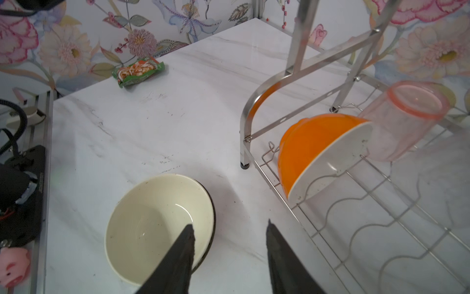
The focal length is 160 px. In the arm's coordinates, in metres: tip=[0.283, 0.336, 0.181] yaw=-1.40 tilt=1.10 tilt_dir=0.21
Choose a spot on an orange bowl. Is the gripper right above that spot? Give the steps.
Orange bowl: at (312, 153)
Spot straight below the gripper: (235, 253)
Error right in the picture ≈ 0.077 m
Error up in the picture ≈ 0.064 m
Picture right, in the arm's axes = (cos(yaw), sin(yaw)) = (cos(-1.40), sin(-1.40)) = (0.170, -0.985)
Picture up, in the arm's axes = (-sin(yaw), cos(yaw)) = (0.985, 0.170)
Move = error right · picture right + error up · picture up = 0.077 · (0.170, -0.985) + 0.064 · (0.985, 0.170) = (0.076, -0.065) m
New position = tip + move = (0.283, 0.336) + (0.076, -0.065) = (0.359, 0.271) m
Distance to move = √(0.076² + (-0.065)²) = 0.100 m
Lined up (within 0.02 m)? 0.100 ≥ 0.02, so no
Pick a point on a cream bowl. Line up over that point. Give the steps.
Cream bowl: at (153, 223)
Spot straight below the gripper: (235, 253)
Error right in the picture ≈ -0.115 m
Error up in the picture ≈ 0.033 m
Picture right, in the arm's axes = (cos(yaw), sin(yaw)) = (cos(-1.40), sin(-1.40)) = (0.170, -0.985)
Picture up, in the arm's axes = (-sin(yaw), cos(yaw)) = (0.985, 0.170)
Move = error right · picture right + error up · picture up = -0.115 · (0.170, -0.985) + 0.033 · (0.985, 0.170) = (0.013, 0.119) m
New position = tip + move = (0.283, 0.336) + (0.013, 0.119) = (0.296, 0.455) m
Distance to move = √(0.013² + 0.119²) = 0.120 m
Lined up before moving (within 0.02 m)? 0.120 ≥ 0.02, so no
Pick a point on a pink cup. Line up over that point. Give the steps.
Pink cup: at (404, 122)
Spot straight below the gripper: (235, 253)
Error right in the picture ≈ 0.202 m
Error up in the picture ≈ 0.109 m
Picture right, in the arm's axes = (cos(yaw), sin(yaw)) = (cos(-1.40), sin(-1.40)) = (0.170, -0.985)
Picture up, in the arm's axes = (-sin(yaw), cos(yaw)) = (0.985, 0.170)
Move = error right · picture right + error up · picture up = 0.202 · (0.170, -0.985) + 0.109 · (0.985, 0.170) = (0.142, -0.180) m
New position = tip + move = (0.283, 0.336) + (0.142, -0.180) = (0.425, 0.156) m
Distance to move = √(0.142² + (-0.180)²) = 0.229 m
Lined up before moving (within 0.02 m)? 0.229 ≥ 0.02, so no
